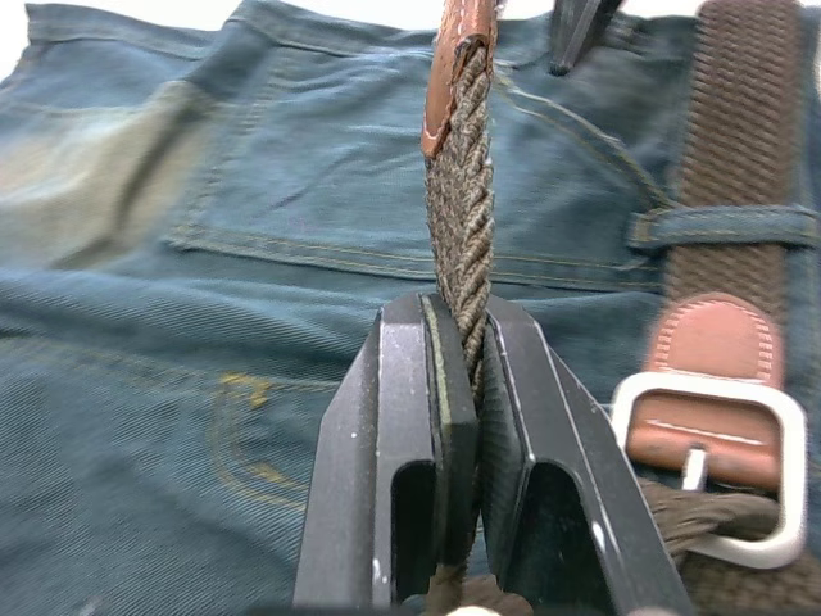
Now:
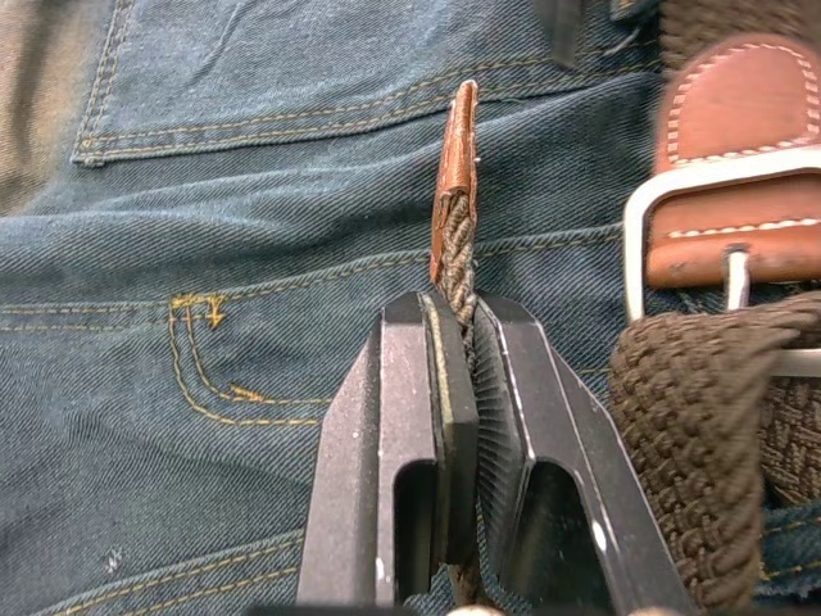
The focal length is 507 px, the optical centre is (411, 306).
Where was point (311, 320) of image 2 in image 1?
hidden
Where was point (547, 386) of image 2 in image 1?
on the gripper
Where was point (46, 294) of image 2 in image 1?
[115, 343]
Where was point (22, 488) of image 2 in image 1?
[27, 513]
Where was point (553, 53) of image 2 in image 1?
[577, 260]
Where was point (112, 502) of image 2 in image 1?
[109, 547]
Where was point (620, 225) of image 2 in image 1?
[610, 404]
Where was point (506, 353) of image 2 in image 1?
on the gripper
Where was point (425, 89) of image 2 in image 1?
hidden
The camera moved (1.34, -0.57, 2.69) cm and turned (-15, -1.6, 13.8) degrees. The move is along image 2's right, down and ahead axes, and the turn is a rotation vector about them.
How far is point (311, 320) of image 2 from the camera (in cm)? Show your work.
In image 1: hidden, so can't triangulate
Depth by eye ≈ 13.3 cm
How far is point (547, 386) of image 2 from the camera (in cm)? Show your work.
In image 1: it moves with the camera, so can't triangulate
Depth by eye ≈ 6.6 cm
